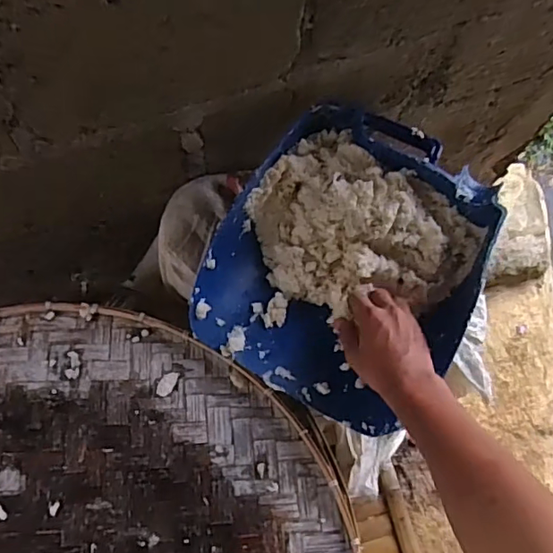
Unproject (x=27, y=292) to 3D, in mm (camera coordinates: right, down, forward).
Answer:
(-402, 25, 857)

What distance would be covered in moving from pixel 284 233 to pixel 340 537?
374 mm

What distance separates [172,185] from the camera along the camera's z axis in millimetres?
763

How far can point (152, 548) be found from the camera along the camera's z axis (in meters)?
0.583

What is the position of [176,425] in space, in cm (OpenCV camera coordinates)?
(-12.1, 18.1, 64.1)

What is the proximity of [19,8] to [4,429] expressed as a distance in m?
0.460

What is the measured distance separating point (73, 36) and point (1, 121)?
130 millimetres

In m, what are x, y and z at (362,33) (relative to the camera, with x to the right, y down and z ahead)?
(0.095, -0.267, 0.612)

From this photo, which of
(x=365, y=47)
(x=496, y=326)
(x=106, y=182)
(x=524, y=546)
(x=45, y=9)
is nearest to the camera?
(x=524, y=546)

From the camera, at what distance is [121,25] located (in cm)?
48.9

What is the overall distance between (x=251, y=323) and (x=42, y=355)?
26.7 cm

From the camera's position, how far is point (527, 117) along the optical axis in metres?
0.941

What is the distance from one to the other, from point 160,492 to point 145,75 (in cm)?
45.9

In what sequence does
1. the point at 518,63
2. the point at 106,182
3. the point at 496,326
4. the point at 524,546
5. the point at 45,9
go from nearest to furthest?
the point at 524,546, the point at 45,9, the point at 106,182, the point at 518,63, the point at 496,326

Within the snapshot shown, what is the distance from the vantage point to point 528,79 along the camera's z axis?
2.758 feet

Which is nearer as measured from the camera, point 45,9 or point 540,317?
point 45,9

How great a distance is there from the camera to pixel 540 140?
153.4 centimetres

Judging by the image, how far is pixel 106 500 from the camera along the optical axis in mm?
601

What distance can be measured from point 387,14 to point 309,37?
88mm

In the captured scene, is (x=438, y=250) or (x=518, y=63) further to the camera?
(x=518, y=63)

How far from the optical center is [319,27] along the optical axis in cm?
58.1

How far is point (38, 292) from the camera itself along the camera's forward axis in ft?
2.859

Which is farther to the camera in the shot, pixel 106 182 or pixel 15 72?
pixel 106 182
